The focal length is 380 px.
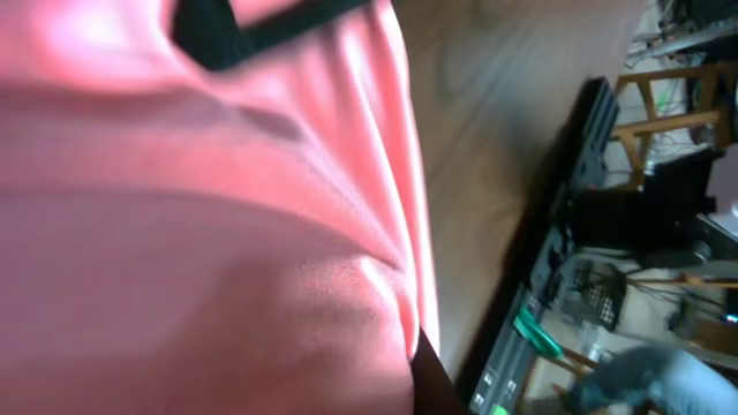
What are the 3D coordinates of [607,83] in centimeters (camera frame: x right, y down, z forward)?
(30.8, -16.3, 48.5)

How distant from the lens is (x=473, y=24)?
35.1 centimetres

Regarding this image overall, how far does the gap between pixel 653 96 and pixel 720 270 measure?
221.5 centimetres

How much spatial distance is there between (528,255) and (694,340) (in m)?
3.650

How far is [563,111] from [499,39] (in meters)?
0.138

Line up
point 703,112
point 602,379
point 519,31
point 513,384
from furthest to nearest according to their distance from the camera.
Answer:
1. point 703,112
2. point 602,379
3. point 519,31
4. point 513,384

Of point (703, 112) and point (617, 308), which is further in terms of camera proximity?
point (617, 308)

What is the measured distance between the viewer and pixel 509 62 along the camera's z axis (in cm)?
38.5

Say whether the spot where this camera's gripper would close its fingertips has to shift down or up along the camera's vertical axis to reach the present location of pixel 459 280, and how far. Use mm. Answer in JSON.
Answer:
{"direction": "down", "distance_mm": 33}

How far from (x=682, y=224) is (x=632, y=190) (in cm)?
5.6

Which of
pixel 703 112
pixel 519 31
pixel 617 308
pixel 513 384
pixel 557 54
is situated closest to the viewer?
pixel 513 384

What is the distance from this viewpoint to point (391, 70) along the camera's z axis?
0.262m

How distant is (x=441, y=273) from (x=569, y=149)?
0.242m

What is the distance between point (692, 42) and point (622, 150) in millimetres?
1126

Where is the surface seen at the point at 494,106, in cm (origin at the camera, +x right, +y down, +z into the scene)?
(12.1, -10.1, 37.0)

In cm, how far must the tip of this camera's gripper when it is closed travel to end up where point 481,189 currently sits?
28.9

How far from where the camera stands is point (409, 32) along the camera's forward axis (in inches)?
11.96

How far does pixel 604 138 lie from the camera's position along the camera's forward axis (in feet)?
1.558

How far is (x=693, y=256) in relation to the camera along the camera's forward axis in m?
0.305

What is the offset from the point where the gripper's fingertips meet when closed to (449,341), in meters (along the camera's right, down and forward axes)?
(0.070, 0.086, 0.240)

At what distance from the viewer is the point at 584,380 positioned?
1.287 meters

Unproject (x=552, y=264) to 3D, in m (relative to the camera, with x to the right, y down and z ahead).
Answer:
(0.188, 0.059, 0.388)

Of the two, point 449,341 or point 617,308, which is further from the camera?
point 617,308

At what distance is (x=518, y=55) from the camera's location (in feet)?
1.296

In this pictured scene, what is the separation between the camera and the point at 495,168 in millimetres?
373

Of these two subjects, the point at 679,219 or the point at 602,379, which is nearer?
the point at 679,219
